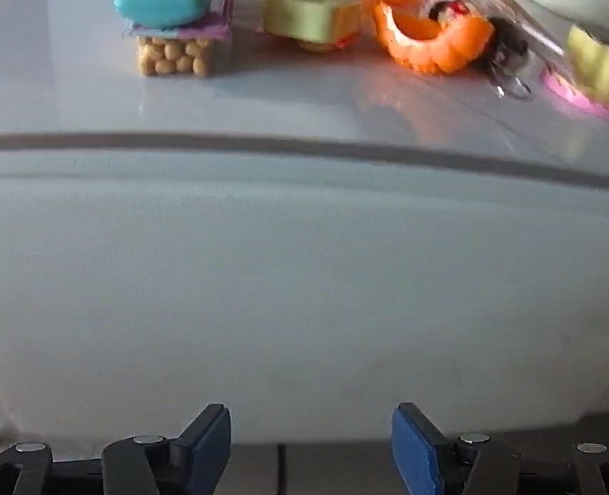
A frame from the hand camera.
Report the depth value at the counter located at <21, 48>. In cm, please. 20.9
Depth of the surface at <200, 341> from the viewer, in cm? 27.1
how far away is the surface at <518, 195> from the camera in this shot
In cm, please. 20.7
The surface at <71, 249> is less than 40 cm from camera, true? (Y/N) Y.
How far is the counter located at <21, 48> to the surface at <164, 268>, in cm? 12.3
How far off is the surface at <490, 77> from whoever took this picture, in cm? 24.8
